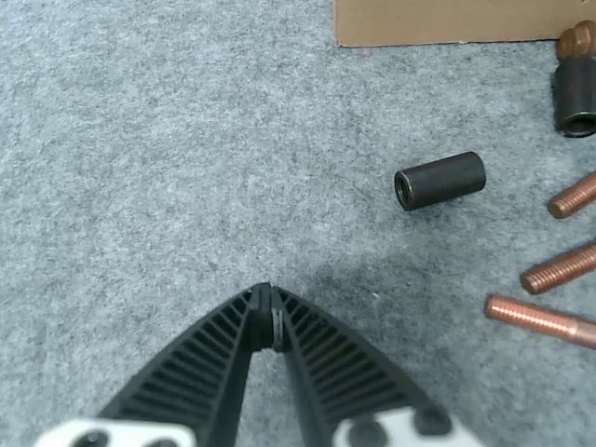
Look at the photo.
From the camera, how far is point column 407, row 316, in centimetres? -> ~16.8 cm
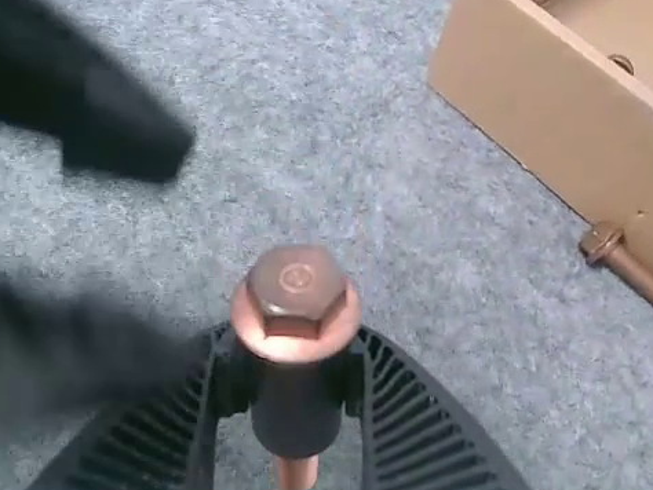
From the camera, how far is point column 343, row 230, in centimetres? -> ~26.0 cm
